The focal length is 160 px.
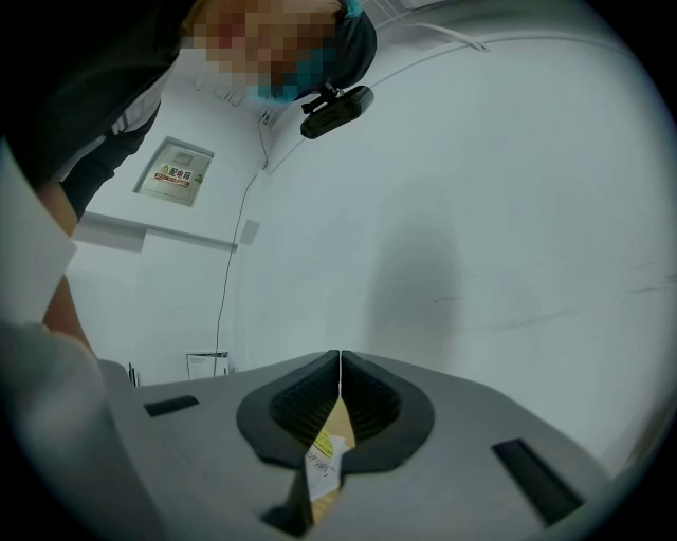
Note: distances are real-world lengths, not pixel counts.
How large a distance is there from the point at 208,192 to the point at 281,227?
30.42 inches

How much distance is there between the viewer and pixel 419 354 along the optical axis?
332mm

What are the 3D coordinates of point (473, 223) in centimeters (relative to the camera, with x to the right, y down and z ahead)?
(30.2, -10.6, 29.7)

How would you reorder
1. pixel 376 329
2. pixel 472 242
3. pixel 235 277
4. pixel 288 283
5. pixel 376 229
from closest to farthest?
pixel 472 242 → pixel 376 329 → pixel 376 229 → pixel 288 283 → pixel 235 277

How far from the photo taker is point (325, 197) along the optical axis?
0.647m

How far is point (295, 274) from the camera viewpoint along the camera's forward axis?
69.3 cm

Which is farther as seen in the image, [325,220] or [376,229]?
[325,220]

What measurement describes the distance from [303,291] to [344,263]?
0.759ft

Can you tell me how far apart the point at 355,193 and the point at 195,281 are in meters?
1.172

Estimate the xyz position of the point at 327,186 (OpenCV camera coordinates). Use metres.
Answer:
(-0.060, -0.365, 0.651)

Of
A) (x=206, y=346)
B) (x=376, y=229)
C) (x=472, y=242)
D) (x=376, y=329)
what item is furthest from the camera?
(x=206, y=346)

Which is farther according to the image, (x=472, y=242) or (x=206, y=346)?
(x=206, y=346)

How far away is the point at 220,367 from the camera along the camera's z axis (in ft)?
2.641

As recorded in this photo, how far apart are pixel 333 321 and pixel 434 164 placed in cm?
57.4

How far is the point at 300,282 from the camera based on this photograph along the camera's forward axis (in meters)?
0.659

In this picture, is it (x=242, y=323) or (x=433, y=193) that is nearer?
(x=433, y=193)

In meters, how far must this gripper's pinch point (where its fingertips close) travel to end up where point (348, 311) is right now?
0.385

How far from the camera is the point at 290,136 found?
110.3 cm

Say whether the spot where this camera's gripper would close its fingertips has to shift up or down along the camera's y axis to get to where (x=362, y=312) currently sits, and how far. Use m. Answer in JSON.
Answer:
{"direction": "down", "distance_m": 0.071}

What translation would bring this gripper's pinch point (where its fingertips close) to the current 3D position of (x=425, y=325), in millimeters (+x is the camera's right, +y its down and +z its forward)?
(205, 79, 231)

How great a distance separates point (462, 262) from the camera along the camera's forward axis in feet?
1.002

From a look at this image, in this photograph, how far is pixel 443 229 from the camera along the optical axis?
1.120 ft

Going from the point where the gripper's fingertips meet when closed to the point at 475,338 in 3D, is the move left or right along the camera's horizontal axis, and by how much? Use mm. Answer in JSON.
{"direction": "right", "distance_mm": 290}

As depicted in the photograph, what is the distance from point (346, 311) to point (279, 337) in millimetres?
430

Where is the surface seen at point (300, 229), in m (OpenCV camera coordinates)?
(-0.187, -0.186, 0.720)

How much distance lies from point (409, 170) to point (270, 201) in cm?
99.2

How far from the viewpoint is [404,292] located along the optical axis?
1.260 feet
